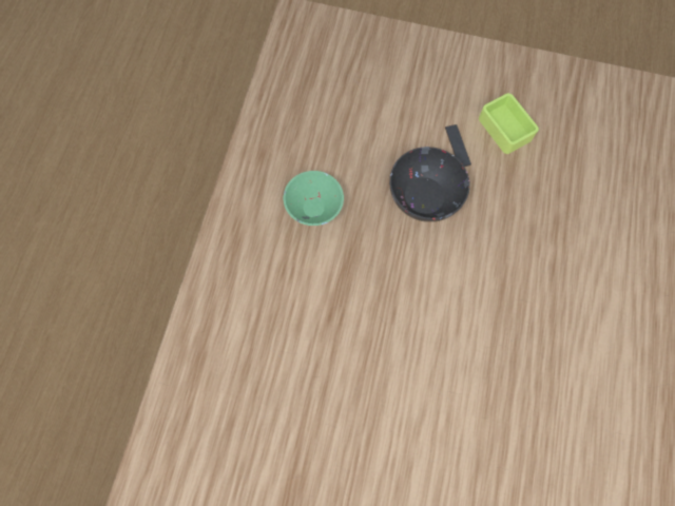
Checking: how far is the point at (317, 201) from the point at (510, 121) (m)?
0.315 meters
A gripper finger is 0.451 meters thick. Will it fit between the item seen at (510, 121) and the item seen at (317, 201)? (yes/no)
No
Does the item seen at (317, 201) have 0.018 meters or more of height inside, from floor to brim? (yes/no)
Yes
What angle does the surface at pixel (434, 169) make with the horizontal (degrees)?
47°
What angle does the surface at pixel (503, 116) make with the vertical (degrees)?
90°
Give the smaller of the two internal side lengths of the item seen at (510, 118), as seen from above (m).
0.044 meters
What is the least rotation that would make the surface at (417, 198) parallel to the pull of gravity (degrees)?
90°
